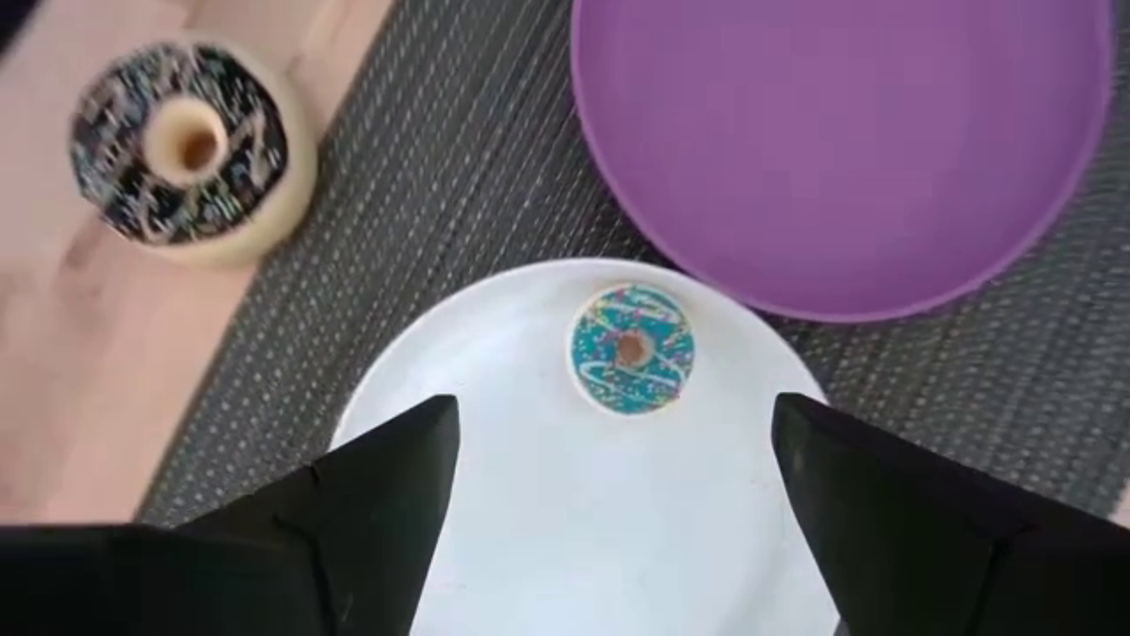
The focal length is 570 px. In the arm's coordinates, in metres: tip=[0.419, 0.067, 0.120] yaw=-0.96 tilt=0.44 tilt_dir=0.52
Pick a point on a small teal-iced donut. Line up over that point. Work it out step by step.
Small teal-iced donut: at (631, 347)
Spot straight below the gripper: (587, 400)
Gap right in the picture ≈ 0.016 m
Gap up in the picture ≈ 0.019 m
Picture right, in the arm's axes = (cos(yaw), sin(yaw)) = (cos(-0.96), sin(-0.96)) = (0.574, -0.819)
Picture up, in the arm's axes = (-sin(yaw), cos(yaw)) = (0.819, 0.574)
Move = gap right × picture right + gap up × picture up = 0.016 × (0.574, -0.819) + 0.019 × (0.819, 0.574) = (0.025, -0.002) m
Goal = tip + move = (0.419, 0.067) + (0.025, -0.002) = (0.444, 0.065) m
Length of the move = √(0.025² + (-0.002)²) = 0.025 m
Lined up before moving (within 0.02 m)? 0.025 ≥ 0.02, so no
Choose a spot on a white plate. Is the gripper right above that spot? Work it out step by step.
White plate: at (528, 529)
Spot straight below the gripper: (587, 400)
Gap right in the picture ≈ -0.023 m
Gap up in the picture ≈ -0.051 m
Picture right, in the arm's axes = (cos(yaw), sin(yaw)) = (cos(-0.96), sin(-0.96)) = (0.574, -0.819)
Picture up, in the arm's axes = (-sin(yaw), cos(yaw)) = (0.819, 0.574)
Move = gap right × picture right + gap up × picture up = -0.023 × (0.574, -0.819) + (-0.051) × (0.819, 0.574) = (-0.055, -0.010) m
Goal = tip + move = (0.419, 0.067) + (-0.055, -0.010) = (0.364, 0.057) m
Length of the move = √((-0.055)² + (-0.010)²) = 0.056 m
Lined up (within 0.02 m)? 0.056 ≥ 0.02, so no
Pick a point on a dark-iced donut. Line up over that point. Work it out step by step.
Dark-iced donut: at (177, 145)
Spot straight below the gripper: (587, 400)
Gap right in the picture ≈ -0.147 m
Gap up in the picture ≈ 0.091 m
Picture right, in the arm's axes = (cos(yaw), sin(yaw)) = (cos(-0.96), sin(-0.96)) = (0.574, -0.819)
Picture up, in the arm's axes = (-sin(yaw), cos(yaw)) = (0.819, 0.574)
Move = gap right × picture right + gap up × picture up = -0.147 × (0.574, -0.819) + 0.091 × (0.819, 0.574) = (-0.010, 0.173) m
Goal = tip + move = (0.419, 0.067) + (-0.010, 0.173) = (0.409, 0.240) m
Length of the move = √((-0.010)² + 0.173²) = 0.173 m
Lined up before moving (within 0.02 m)? 0.173 ≥ 0.02, so no
